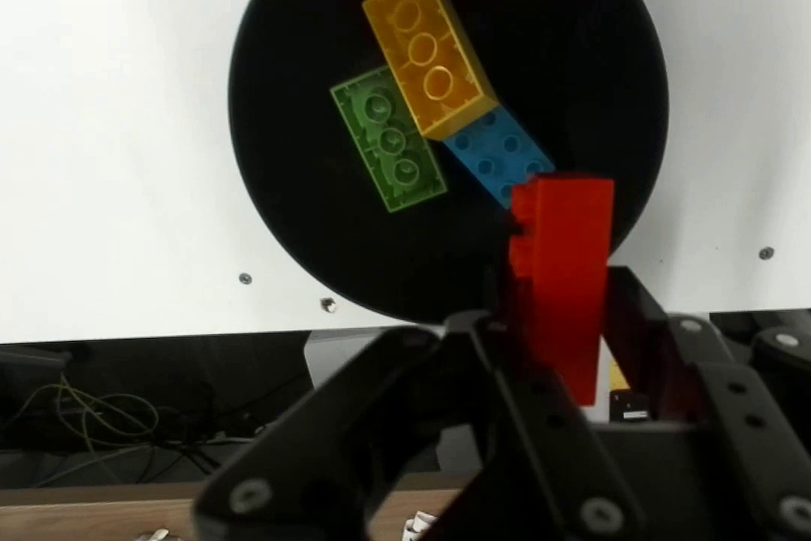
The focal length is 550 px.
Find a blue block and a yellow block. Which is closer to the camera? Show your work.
Blue block: at (495, 149), depth ≈ 25.5 cm
Yellow block: at (429, 68), depth ≈ 21.7 cm
Comparison: 21.7 < 25.5
Closer to the camera: yellow block
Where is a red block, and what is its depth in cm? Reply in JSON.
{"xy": [572, 241], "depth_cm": 14.7}
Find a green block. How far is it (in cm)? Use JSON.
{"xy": [390, 170], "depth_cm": 26.2}
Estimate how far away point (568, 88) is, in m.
0.253
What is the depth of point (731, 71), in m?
0.257
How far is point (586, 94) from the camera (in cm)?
24.5
